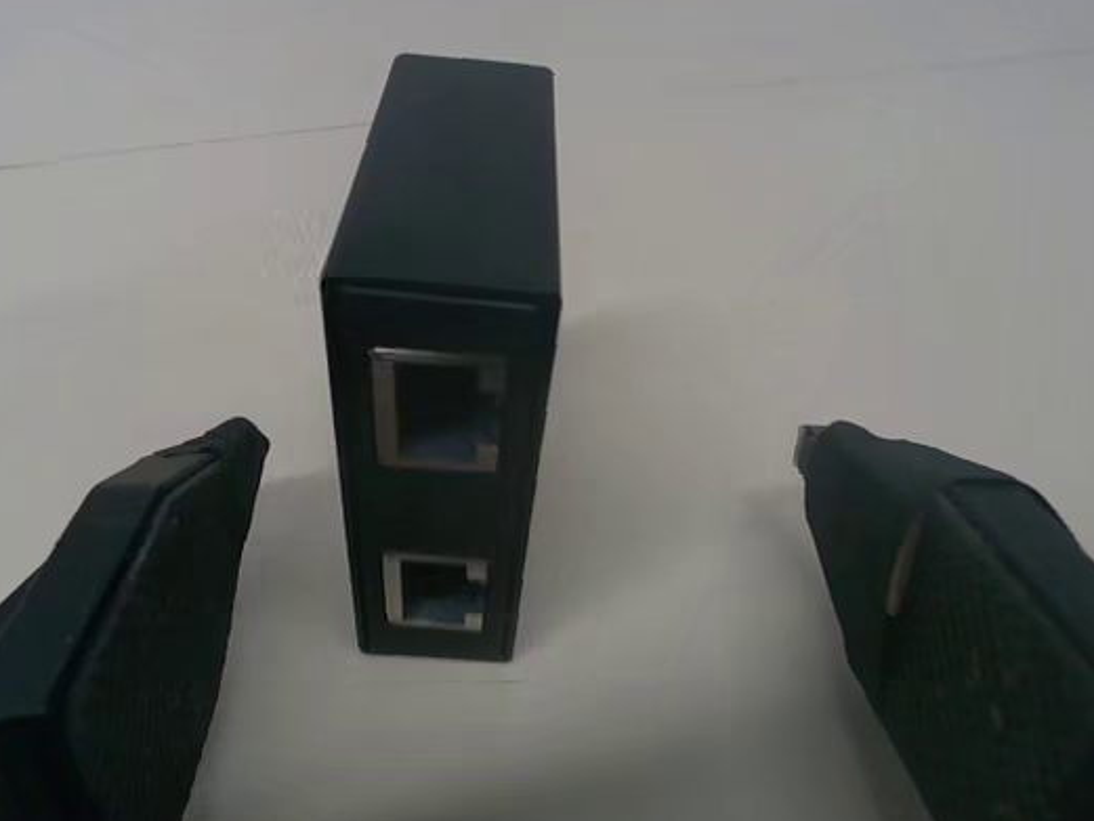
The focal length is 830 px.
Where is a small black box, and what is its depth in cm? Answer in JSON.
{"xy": [446, 347], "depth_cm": 6.9}
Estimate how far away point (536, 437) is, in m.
0.08
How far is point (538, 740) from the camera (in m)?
0.09
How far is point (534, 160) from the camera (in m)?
0.08
